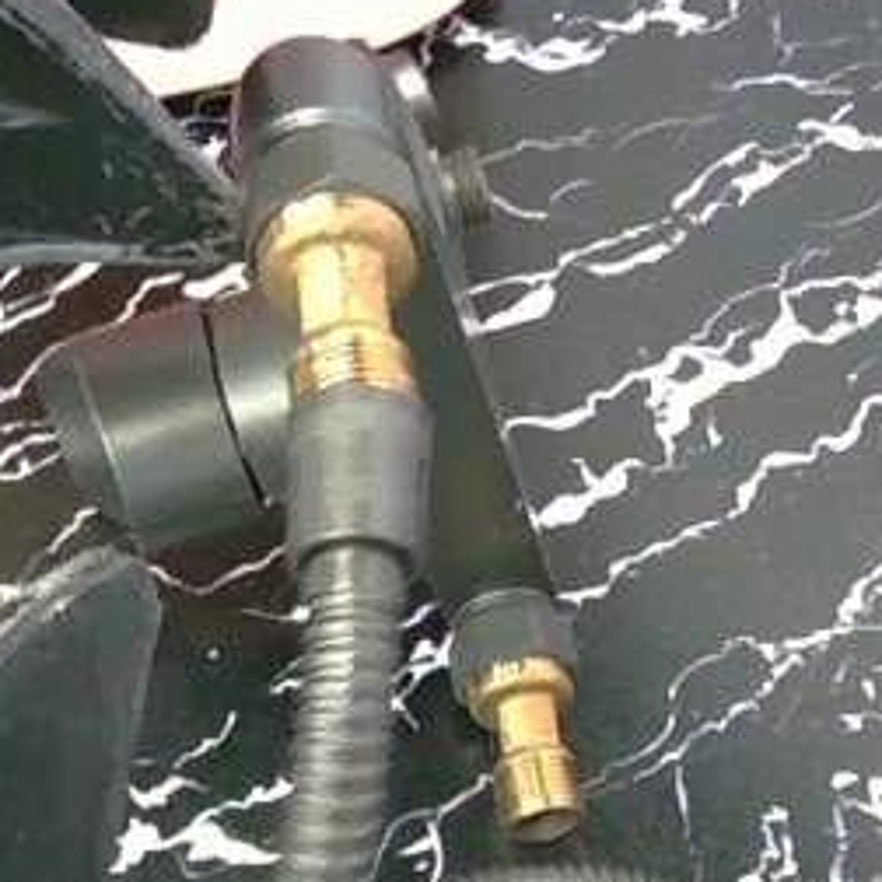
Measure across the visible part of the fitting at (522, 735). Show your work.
True span ≈ 4.2 cm
Opposite edges: (517, 664), (532, 842)
Span in the image = sqrt((532 - 517)^2 + (842 - 664)^2) = 179 px
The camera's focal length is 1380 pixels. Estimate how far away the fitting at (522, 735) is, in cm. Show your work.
Depth = focal length * true span / span in the image = 1380 * 4.2 / 179 = 32.4 cm
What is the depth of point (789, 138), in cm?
48.2
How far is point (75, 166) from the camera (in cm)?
19.2
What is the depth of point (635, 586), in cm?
37.1
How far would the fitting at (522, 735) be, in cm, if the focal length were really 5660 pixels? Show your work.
Depth = focal length * true span / span in the image = 5660 * 4.2 / 179 = 132.8 cm
